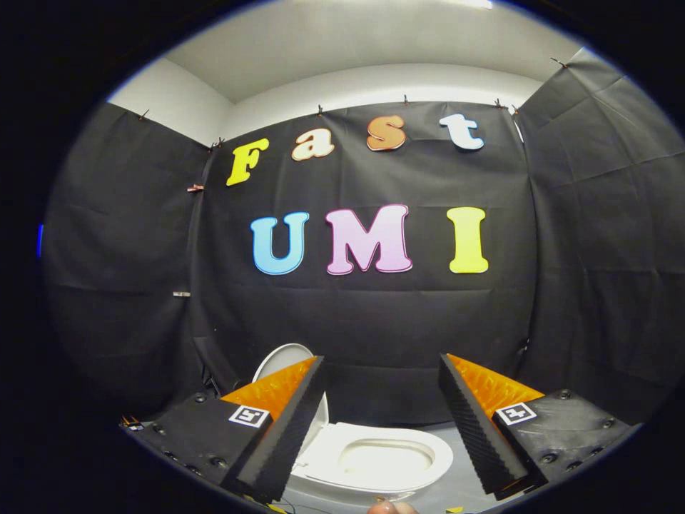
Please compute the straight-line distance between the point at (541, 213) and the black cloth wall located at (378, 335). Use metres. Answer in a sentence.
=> The direct distance between the point at (541, 213) and the black cloth wall located at (378, 335) works out to 0.909 m.
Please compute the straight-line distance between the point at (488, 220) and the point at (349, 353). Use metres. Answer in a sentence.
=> The direct distance between the point at (488, 220) and the point at (349, 353) works out to 0.852 m.
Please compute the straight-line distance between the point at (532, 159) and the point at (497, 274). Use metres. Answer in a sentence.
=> The direct distance between the point at (532, 159) and the point at (497, 274) works out to 0.650 m.
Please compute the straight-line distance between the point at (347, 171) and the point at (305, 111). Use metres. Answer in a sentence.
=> The direct distance between the point at (347, 171) and the point at (305, 111) works out to 0.679 m.
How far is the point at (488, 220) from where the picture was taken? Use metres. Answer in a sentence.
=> The z-distance from the camera to the point at (488, 220) is 0.788 m.
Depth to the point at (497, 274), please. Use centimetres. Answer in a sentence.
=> Relative to the camera, the point at (497, 274) sits at a depth of 75.7 cm.
